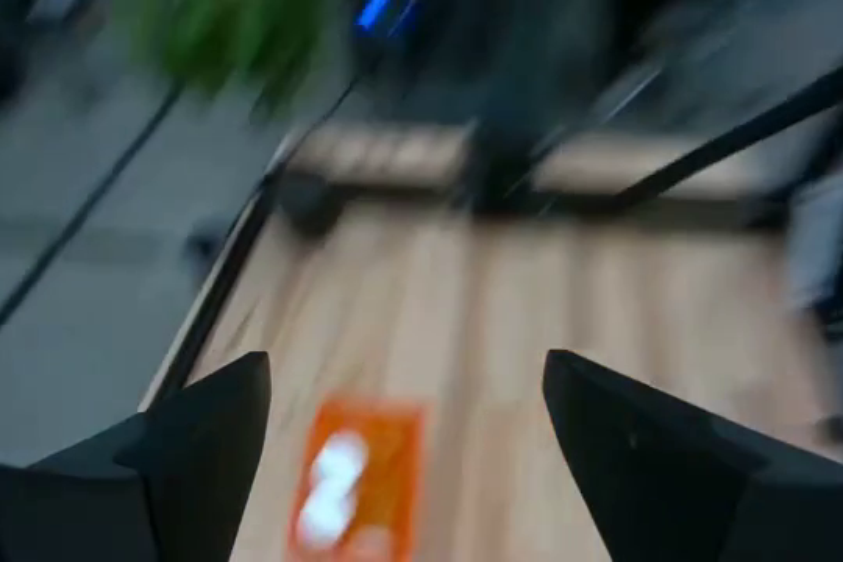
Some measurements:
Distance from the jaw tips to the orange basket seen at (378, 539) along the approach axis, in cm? roughly 27.2 cm
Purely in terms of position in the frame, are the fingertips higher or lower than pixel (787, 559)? higher
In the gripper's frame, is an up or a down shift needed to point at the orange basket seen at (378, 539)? down
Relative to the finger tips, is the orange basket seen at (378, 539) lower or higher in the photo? lower
